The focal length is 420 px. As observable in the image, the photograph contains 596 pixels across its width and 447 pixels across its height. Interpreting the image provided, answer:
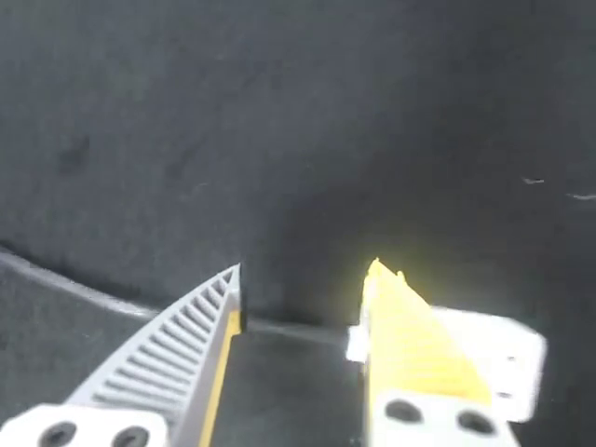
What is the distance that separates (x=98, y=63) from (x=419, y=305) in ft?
0.408

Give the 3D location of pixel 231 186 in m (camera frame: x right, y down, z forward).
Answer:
(-0.019, -0.010, 0.143)

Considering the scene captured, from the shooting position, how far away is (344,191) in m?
0.145

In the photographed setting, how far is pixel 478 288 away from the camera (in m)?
0.148

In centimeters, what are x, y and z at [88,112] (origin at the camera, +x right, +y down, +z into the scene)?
(-6.6, -3.4, 14.0)

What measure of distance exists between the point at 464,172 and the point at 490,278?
0.125ft

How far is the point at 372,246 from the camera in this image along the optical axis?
14.6 centimetres

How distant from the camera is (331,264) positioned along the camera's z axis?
0.477ft

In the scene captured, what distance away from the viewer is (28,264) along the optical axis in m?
0.141

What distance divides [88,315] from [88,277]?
13mm

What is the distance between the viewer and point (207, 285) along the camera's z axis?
11.0cm

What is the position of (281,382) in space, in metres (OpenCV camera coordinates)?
(-0.002, 0.057, 0.147)

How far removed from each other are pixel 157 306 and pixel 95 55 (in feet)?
0.281

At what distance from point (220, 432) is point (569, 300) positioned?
130mm

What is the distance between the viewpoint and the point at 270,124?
143 mm

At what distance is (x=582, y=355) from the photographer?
0.492ft

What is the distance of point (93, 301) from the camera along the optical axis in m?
0.143

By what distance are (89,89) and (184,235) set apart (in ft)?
0.187
